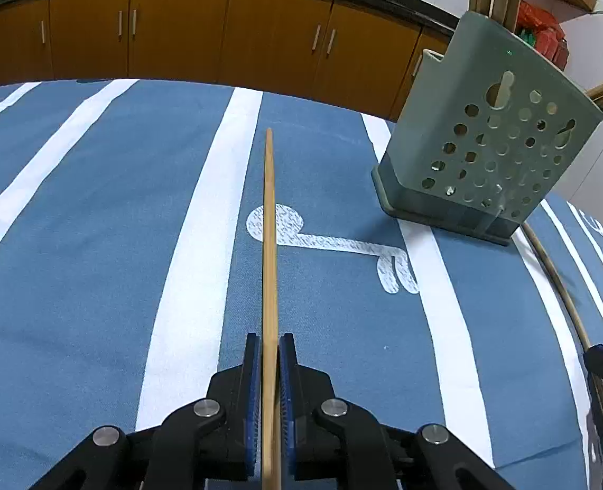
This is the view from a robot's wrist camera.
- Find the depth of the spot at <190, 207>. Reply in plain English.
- The spot at <190, 207> sits about 171 mm away.
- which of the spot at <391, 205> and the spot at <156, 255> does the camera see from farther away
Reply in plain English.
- The spot at <391, 205> lies farther out.
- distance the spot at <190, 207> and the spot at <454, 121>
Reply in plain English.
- Around 157 mm, point to point.
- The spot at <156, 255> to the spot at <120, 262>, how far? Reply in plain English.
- They're about 18 mm apart.
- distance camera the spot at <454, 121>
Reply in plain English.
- Close to 162 mm.
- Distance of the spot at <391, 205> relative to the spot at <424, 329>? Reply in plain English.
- My estimate is 90 mm.
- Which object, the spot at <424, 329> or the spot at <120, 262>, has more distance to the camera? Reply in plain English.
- The spot at <424, 329> lies farther out.
